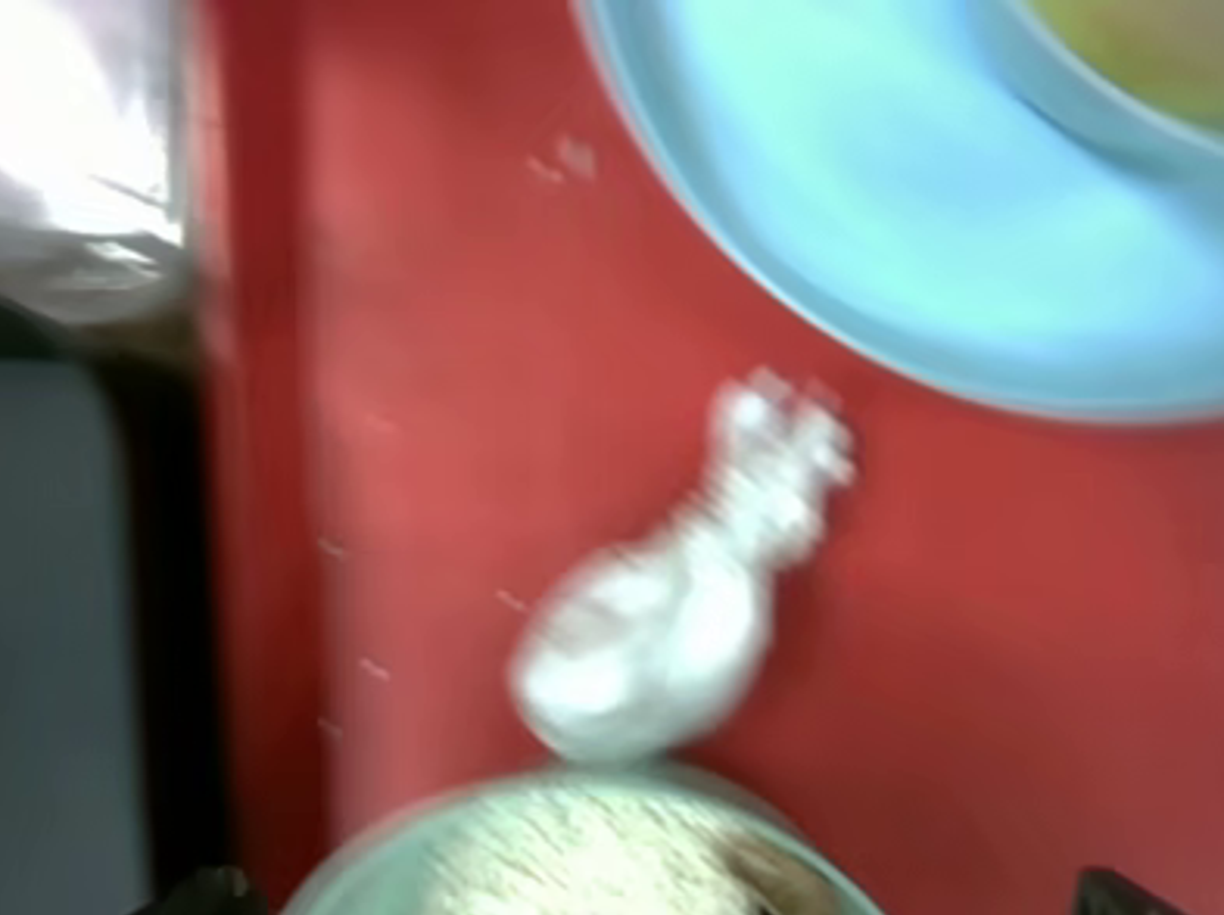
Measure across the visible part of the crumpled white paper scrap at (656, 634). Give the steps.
True size ≈ 8.1 cm
Endpoints: (558, 751), (837, 420)
Size in pixels = √((837 - 558)² + (751 - 420)²) = 433 px
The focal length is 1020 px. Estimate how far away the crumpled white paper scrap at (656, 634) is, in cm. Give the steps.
Distance = focal length · true size / size in pixels = 1020 · 8.1 / 433 = 19.1 cm
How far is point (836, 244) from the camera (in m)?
0.182
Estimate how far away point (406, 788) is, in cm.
21.1
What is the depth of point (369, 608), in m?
0.205
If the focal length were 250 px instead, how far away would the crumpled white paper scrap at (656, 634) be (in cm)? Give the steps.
Distance = focal length · true size / size in pixels = 250 · 8.1 / 433 = 4.7 cm
